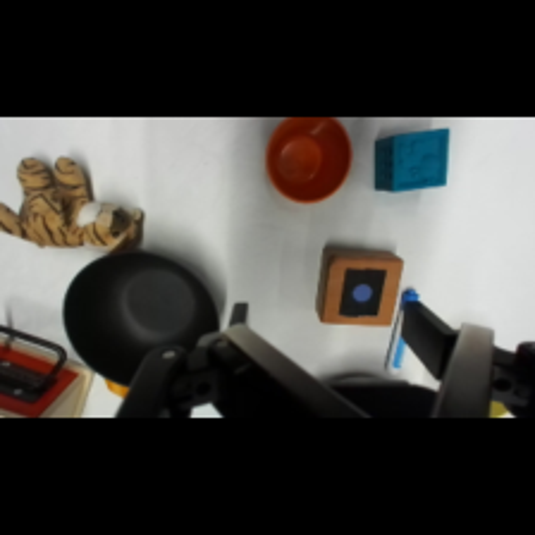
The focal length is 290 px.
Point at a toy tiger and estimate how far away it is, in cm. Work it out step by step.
Position in the image: (65, 213)
Endpoints: (70, 247), (74, 161)
Span in pixels = sqrt((74 - 70)^2 + (247 - 161)^2) = 86 px
Real span ≈ 9.6 cm
Depth = focal length * real span / span in pixels = 290 * 9.6 / 86 = 32.4 cm
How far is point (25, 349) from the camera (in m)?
0.403
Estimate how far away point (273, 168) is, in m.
0.308
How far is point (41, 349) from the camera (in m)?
0.406
